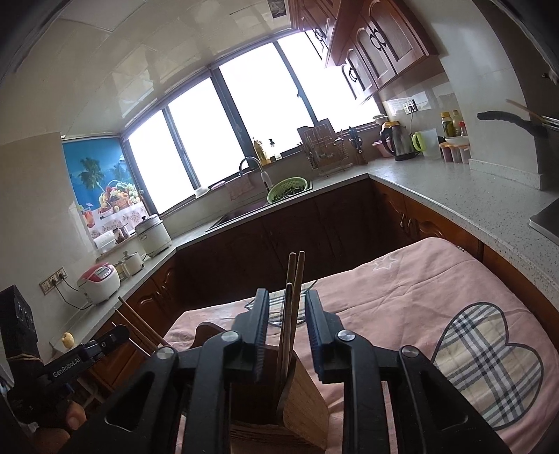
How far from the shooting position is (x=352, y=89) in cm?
130.1

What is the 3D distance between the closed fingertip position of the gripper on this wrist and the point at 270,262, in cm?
124.6

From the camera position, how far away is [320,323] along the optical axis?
0.278 feet

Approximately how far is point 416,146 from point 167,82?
207.4 cm

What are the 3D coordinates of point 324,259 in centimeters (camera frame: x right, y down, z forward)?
(25.2, 12.3, 131.3)

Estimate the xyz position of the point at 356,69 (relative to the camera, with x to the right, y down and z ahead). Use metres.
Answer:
(0.478, -1.123, 1.029)

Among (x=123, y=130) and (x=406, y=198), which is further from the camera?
(x=123, y=130)

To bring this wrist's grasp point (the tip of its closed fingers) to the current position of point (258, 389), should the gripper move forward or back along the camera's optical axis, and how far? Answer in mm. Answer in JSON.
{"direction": "forward", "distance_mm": 30}

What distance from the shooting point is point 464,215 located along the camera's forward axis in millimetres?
338

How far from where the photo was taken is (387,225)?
104.8 centimetres

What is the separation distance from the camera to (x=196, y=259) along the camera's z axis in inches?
56.23

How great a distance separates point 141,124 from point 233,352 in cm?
253.6

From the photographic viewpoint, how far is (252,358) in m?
0.069

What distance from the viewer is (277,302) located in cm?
46.2

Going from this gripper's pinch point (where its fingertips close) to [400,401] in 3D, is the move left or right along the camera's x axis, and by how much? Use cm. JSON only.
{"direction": "right", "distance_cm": 3.7}

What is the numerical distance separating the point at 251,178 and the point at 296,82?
3.157 ft

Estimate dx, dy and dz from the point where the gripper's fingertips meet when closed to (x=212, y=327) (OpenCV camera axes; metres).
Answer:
(-0.063, 0.040, 0.039)

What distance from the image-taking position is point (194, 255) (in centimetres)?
141.8

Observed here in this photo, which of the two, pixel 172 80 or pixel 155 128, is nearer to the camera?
pixel 172 80

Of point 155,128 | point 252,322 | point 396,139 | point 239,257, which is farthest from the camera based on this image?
point 155,128

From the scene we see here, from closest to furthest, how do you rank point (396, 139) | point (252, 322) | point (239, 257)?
point (252, 322) → point (396, 139) → point (239, 257)

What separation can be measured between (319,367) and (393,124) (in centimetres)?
138.2

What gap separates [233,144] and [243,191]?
45.6cm

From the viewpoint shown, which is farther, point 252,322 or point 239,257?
point 239,257

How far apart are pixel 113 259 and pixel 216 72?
6.078ft

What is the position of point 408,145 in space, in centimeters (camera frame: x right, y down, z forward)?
(72.7, -54.6, 101.0)

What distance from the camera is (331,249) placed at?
128.5 cm
